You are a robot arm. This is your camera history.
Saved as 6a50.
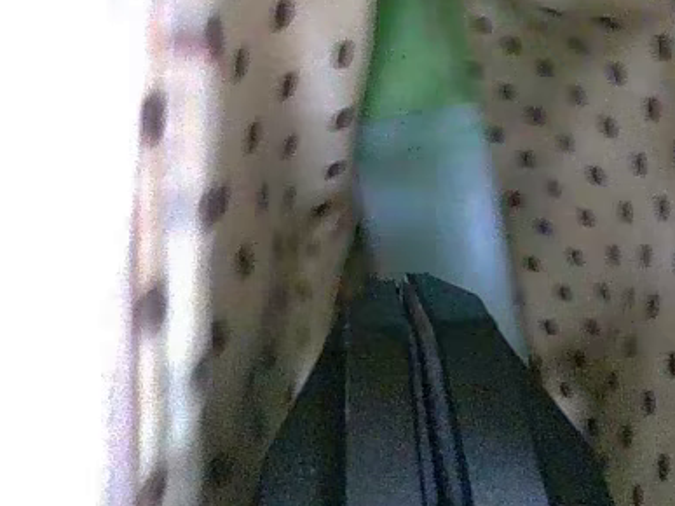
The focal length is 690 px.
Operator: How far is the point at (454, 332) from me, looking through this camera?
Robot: Approximately 0.074 m.
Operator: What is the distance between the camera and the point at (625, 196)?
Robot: Approximately 0.102 m.
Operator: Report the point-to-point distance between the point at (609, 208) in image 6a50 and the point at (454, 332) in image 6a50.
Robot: Approximately 0.047 m.
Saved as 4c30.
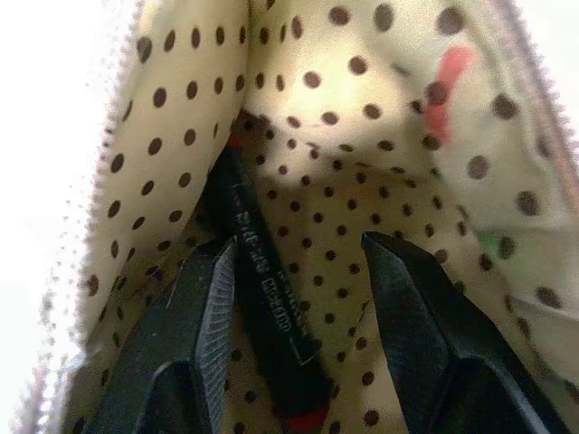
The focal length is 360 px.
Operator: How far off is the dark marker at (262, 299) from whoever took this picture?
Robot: Approximately 0.110 m.
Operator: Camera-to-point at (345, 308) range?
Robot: Approximately 0.118 m.
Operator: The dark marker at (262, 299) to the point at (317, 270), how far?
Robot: Approximately 0.022 m.
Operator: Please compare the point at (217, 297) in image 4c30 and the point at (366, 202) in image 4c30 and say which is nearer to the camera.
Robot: The point at (217, 297) in image 4c30.
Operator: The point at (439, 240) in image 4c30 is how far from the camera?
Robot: Approximately 0.102 m.
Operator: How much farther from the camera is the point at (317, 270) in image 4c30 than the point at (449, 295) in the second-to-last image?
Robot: 0.038 m.
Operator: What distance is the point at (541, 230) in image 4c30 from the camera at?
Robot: Approximately 0.061 m.
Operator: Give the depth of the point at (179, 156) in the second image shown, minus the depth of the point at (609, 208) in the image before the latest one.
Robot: -0.028 m.
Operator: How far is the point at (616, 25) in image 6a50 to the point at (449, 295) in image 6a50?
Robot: Approximately 0.044 m.
